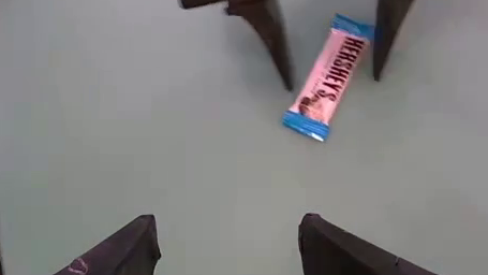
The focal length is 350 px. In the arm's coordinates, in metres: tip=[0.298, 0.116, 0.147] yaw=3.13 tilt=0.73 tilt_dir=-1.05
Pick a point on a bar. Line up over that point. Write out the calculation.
Bar: at (325, 78)
Spot straight below the gripper: (307, 253)
Gap right in the picture: about 0.024 m
Gap up in the picture: about 0.129 m
Picture right, in the arm's axes = (cos(yaw), sin(yaw)) = (cos(3.13), sin(3.13)) = (-1.000, 0.012)
Picture up, in the arm's axes = (-sin(yaw), cos(yaw)) = (-0.012, -1.000)
Move = gap right * picture right + gap up * picture up = 0.024 * (-1.000, 0.012) + 0.129 * (-0.012, -1.000) = (-0.026, -0.129) m
New position = tip + move = (0.298, 0.116) + (-0.026, -0.129) = (0.272, -0.013) m
Length of the move = sqrt((-0.026)^2 + (-0.129)^2) = 0.132 m
Lined up before the move (within 0.02 m)? 0.132 >= 0.02, so no
